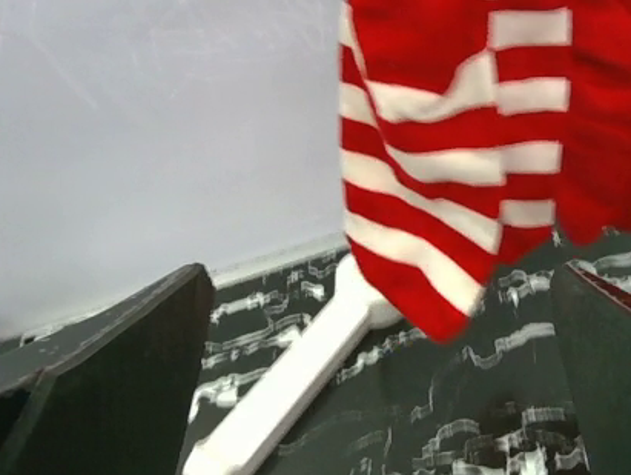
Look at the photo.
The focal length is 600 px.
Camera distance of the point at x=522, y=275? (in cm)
Close to 47.8cm.
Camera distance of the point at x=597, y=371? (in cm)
Close to 11.2cm.
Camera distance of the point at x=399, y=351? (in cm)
Close to 43.7cm.
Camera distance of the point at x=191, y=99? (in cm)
Close to 46.6cm.
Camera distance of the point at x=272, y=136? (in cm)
Close to 50.4cm.
